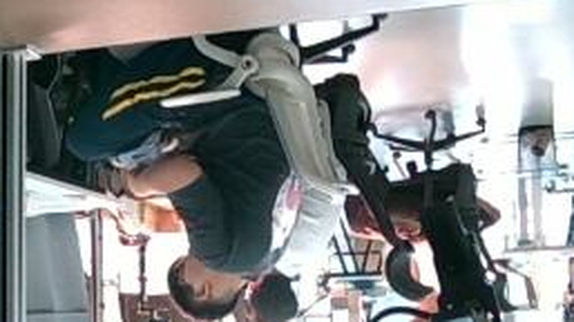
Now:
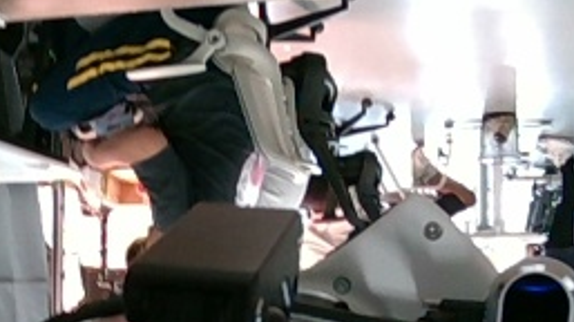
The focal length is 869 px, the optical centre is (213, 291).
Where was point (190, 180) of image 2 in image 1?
[226, 207]
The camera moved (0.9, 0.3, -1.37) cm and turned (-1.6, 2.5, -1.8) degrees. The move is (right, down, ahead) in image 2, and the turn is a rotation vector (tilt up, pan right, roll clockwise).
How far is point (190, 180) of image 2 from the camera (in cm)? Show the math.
Match in image 1: (226, 207)
Lens distortion: small
Corrected for the turn = (226, 207) rotated by (1.6, -2.5, 1.8) degrees = (191, 182)
Shift in y = 182 - 180 = 2 px, too small to triangulate
Estimated depth: about 257.0 cm
